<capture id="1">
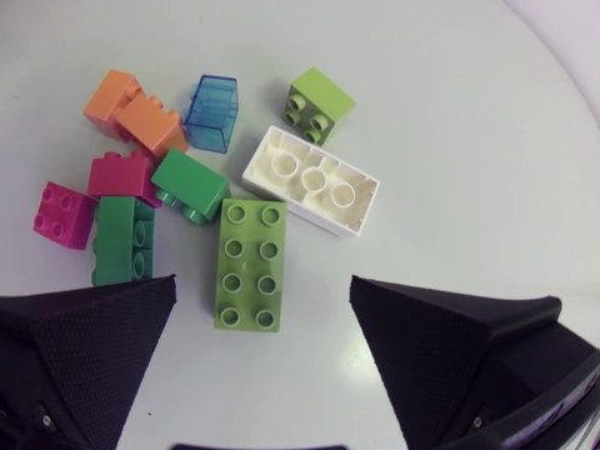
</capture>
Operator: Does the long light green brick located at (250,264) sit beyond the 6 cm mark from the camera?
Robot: Yes
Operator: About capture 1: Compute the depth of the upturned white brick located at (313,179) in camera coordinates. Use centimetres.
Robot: Approximately 14.2 cm
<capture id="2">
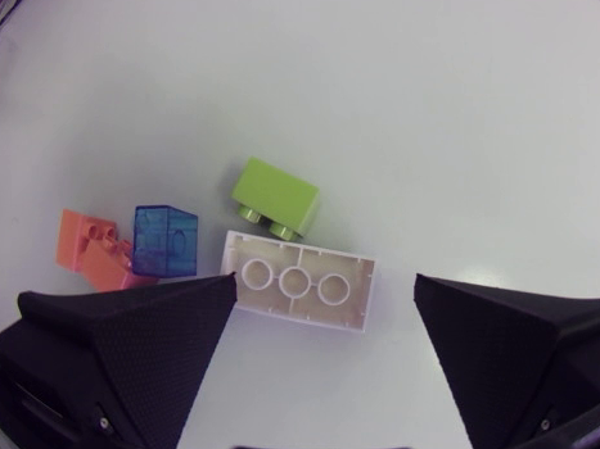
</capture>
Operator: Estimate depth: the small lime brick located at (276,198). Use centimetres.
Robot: Approximately 11.1 cm
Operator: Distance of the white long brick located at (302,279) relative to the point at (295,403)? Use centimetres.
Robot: Approximately 7.1 cm
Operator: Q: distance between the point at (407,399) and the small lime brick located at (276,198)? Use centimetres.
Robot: Approximately 12.1 cm
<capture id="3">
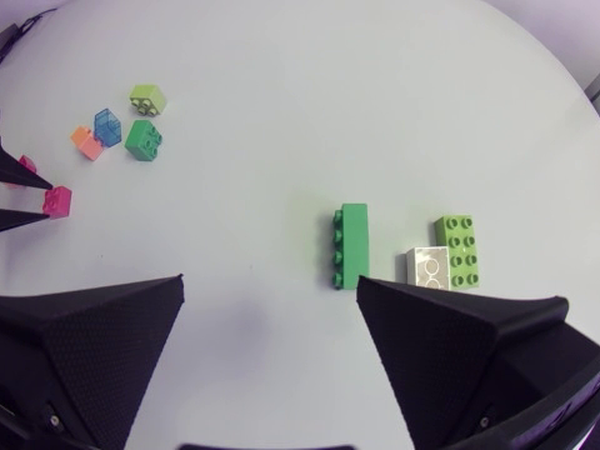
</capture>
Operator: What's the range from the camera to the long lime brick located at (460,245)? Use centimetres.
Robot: Approximately 21.0 cm
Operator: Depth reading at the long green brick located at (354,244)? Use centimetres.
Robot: Approximately 20.0 cm
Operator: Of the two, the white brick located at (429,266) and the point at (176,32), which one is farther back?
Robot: The point at (176,32)
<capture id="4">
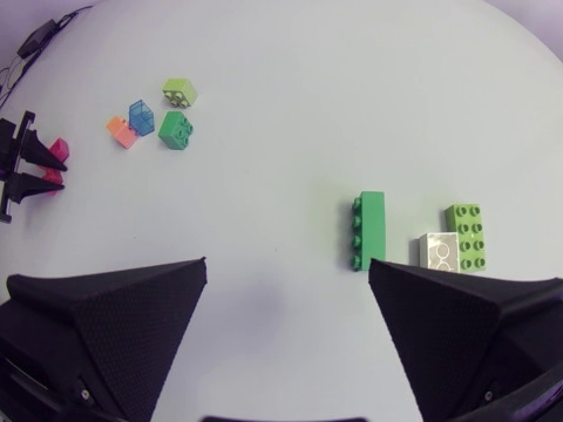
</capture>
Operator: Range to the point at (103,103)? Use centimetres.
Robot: Approximately 32.7 cm
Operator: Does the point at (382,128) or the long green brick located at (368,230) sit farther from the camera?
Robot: The point at (382,128)
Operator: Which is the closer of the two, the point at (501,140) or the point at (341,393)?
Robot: The point at (341,393)
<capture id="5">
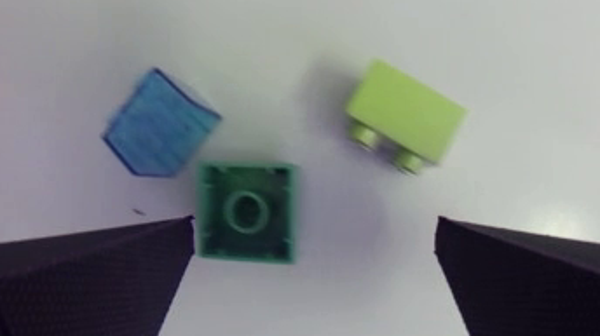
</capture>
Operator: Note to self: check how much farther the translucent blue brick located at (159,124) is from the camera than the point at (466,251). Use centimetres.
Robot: Approximately 2.6 cm
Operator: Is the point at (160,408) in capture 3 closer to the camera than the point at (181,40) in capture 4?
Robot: Yes
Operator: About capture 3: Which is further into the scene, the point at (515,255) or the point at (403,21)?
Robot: The point at (403,21)
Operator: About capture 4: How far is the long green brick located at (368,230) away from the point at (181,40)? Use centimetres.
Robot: Approximately 39.2 cm
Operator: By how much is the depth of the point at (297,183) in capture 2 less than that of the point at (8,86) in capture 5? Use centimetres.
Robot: 5.2 cm
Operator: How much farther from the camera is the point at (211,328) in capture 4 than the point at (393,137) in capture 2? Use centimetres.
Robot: 8.0 cm
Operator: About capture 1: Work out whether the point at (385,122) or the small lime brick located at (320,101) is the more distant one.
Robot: The point at (385,122)
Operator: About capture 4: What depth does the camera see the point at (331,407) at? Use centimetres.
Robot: Approximately 18.7 cm
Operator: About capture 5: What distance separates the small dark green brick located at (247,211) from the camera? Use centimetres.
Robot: Approximately 13.0 cm
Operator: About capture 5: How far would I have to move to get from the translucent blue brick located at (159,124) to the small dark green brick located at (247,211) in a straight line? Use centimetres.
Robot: Approximately 4.0 cm
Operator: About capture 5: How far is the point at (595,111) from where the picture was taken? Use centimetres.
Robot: Approximately 13.0 cm
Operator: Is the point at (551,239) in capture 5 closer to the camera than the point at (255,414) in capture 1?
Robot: Yes
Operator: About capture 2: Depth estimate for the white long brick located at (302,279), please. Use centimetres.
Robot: Approximately 11.9 cm
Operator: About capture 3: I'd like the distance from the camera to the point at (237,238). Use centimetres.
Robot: Approximately 23.4 cm
